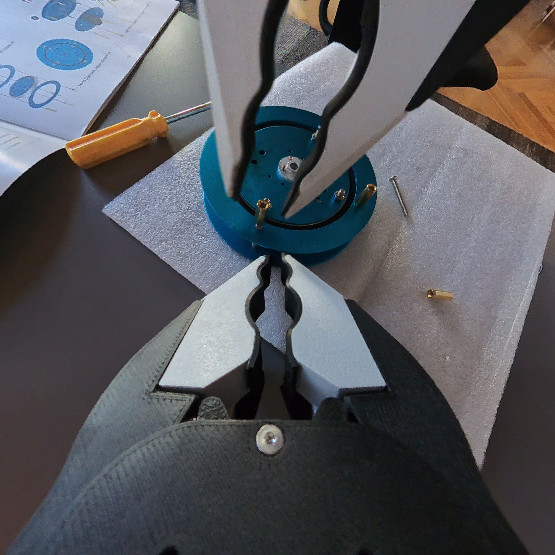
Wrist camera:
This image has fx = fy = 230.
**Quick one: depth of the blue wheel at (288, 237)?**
5.5 inches

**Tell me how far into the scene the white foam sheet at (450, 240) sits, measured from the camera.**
7.4 inches

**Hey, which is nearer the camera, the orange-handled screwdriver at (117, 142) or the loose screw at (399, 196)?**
The orange-handled screwdriver

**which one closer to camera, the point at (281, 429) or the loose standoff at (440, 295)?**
The point at (281, 429)

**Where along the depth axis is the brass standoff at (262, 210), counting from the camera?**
5.1 inches

